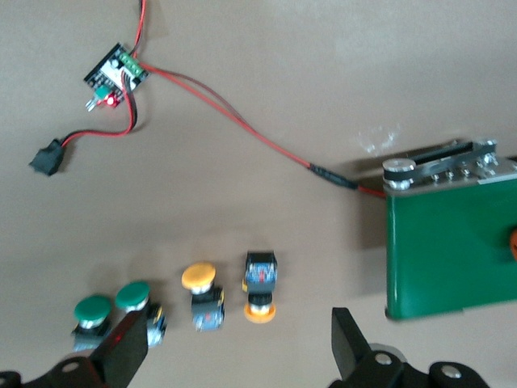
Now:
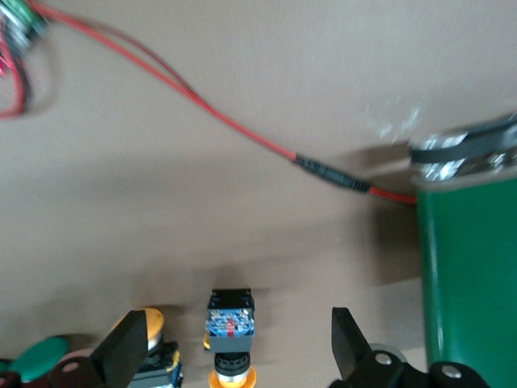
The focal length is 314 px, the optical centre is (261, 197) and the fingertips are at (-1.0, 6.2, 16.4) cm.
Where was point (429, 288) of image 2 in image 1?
[390, 258]
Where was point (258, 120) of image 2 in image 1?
[286, 140]
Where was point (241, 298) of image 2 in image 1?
[268, 257]
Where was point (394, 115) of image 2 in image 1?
[377, 138]
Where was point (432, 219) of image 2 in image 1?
[394, 214]
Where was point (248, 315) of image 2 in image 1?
[273, 269]
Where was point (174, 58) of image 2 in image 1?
[230, 97]
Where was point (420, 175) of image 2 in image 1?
[388, 185]
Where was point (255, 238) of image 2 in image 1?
[279, 217]
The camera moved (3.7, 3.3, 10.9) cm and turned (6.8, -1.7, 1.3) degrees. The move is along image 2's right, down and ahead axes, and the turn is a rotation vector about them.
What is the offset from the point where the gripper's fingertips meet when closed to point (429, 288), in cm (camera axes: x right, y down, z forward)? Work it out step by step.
Same point in image 1: (390, 258)
Lens distortion: small
With the camera's turn undone = (390, 258) rotated by (-6.8, 1.7, -1.3) degrees = (407, 296)
Parallax in x = 407 − 429 = -22 px
Pixels from centre = 407 − 261 = 146 px
Depth = (focal length × move right − pixels from centre × move ahead) ÷ parallax = (314 × 3.7 − 146 × 10.9) ÷ (-22) = (1161.8 − 1591.4) ÷ (-22) = -429.6 ÷ (-22) = 19.5 cm
Right of the camera ≈ 10.6 cm
Down from the camera ≈ 5.7 cm
Offset = (right, down, depth) − fingertips = (10.6, 5.7, 19.5) − (-1.0, 6.2, 16.4) = (11.6, -0.5, 3.1) cm
Between the fingers? no
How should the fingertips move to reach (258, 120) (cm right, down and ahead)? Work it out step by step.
Same point in image 1: (286, 140)
Lens distortion: small
With the camera's turn undone = (286, 140) rotated by (-6.8, 1.7, -1.3) degrees = (294, 177)
Parallax in y = 177 − 120 = 57 px
Pixels from centre = 177 − 197 = -20 px
Depth = (focal length × move down − pixels from centre × move ahead) ÷ parallax = (314 × 3.3 − (-20) × 10.9) ÷ 57 = (1036.2 − (-218)) ÷ 57 = 1254.2 ÷ 57 = 22.0 cm
Right of the camera = (x − centre x) × depth ÷ focal length = (258 − 261) × 22.0 ÷ 314 = -0.2 cm
Down from the camera = (y − centre y) × depth ÷ focal length = (120 − 197) × 22.0 ÷ 314 = -5.4 cm
Offset = (right, down, depth) − fingertips = (-0.2, -5.4, 22.0) − (-1.0, 6.2, 16.4) = (0.8, -11.6, 5.6) cm
Between the fingers? no
